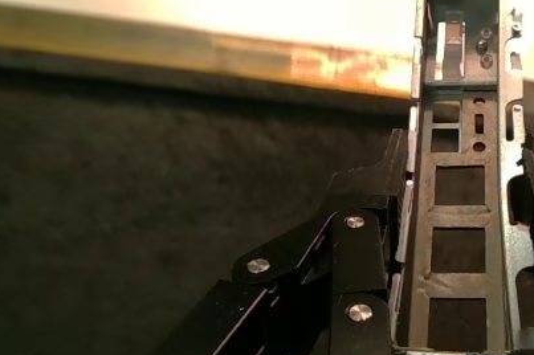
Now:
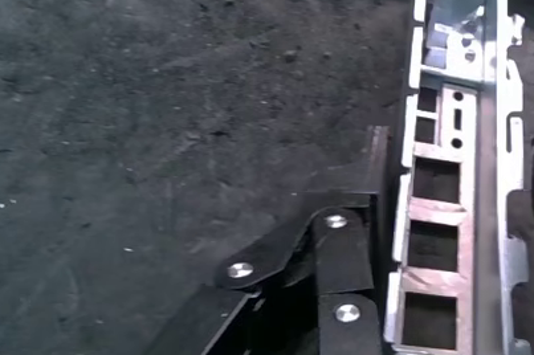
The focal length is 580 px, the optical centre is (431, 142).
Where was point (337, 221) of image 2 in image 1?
[355, 222]
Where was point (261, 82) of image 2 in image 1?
[326, 177]
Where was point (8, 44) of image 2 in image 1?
[217, 164]
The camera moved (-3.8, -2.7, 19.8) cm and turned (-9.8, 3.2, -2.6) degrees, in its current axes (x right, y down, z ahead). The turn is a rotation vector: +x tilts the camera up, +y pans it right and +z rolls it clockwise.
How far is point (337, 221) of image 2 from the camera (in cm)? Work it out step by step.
Match in image 1: (355, 222)
Lens distortion: small
Corrected for the turn = (355, 222) rotated by (9.8, -3.2, 2.6) degrees = (321, 118)
Shift in y = 118 - 221 = -103 px
Pixels from centre = 118 - 142 = -24 px
Depth = (focal length * move down - pixels from centre * move ahead) / shift = (580 * (-2.7) - (-24) * 19.8) / (-103) = (-1566 - (-475.2)) / (-103) = -1090.8 / (-103) = 10.6 cm
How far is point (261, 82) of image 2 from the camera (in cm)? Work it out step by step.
Match in image 1: (326, 177)
Lens distortion: small
Corrected for the turn = (326, 177) rotated by (9.8, -3.2, 2.6) degrees = (292, 72)
Shift in x = 292 - 261 = 31 px
Pixels from centre = 292 - 431 = -139 px
Depth = (focal length * move right - pixels from centre * move ahead) / shift = (580 * (-3.8) - (-139) * 19.8) / 31 = (-2204 - (-2752.2)) / 31 = 548.2 / 31 = 17.7 cm
